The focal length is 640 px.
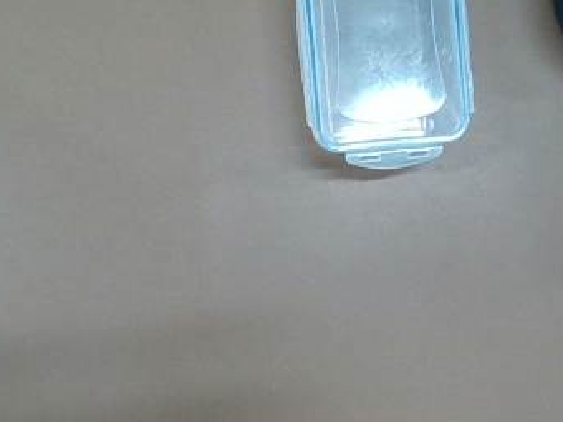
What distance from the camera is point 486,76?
60.4 centimetres

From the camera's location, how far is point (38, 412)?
60.3 centimetres

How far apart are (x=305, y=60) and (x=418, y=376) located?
0.306 meters

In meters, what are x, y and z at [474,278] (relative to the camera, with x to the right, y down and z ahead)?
(0.183, 0.065, 0.598)

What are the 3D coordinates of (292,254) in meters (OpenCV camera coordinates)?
(0.010, 0.042, 0.605)

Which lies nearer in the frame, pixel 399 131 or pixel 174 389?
pixel 399 131

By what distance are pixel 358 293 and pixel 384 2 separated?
25.6cm

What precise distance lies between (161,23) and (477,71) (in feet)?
0.970

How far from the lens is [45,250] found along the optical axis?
0.611 meters

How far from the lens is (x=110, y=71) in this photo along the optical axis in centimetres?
61.4

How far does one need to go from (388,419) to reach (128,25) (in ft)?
1.447

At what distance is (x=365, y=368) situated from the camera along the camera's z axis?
23.44 inches

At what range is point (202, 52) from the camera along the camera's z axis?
2.008ft

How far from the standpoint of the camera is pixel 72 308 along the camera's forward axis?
608mm

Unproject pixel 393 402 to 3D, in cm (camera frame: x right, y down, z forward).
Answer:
(10.7, 18.3, 59.2)

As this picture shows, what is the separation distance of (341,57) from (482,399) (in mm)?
340

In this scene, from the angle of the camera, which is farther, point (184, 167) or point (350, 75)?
point (184, 167)

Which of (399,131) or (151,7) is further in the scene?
(151,7)

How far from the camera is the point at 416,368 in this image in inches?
23.38

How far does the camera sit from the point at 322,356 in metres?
0.597

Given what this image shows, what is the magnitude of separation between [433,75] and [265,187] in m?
0.180
